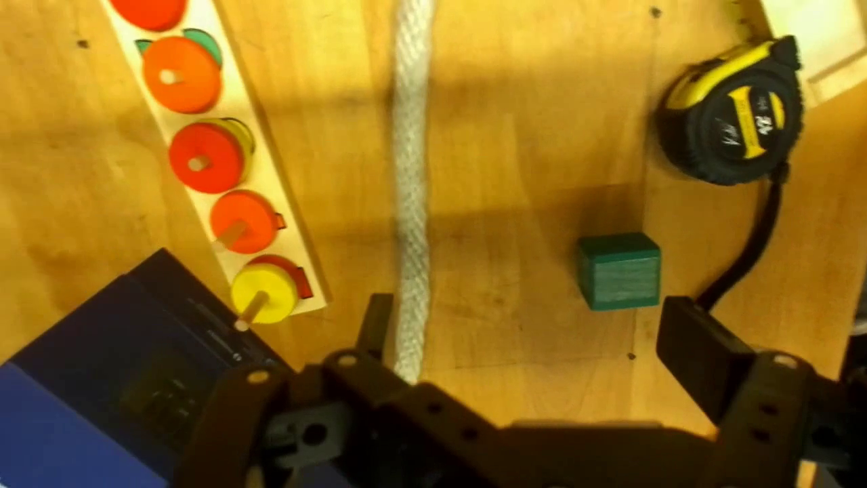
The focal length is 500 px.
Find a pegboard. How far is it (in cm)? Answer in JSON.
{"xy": [291, 245], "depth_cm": 29.0}
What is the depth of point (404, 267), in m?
0.295
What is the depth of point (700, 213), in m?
0.294
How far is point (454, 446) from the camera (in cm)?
8.1
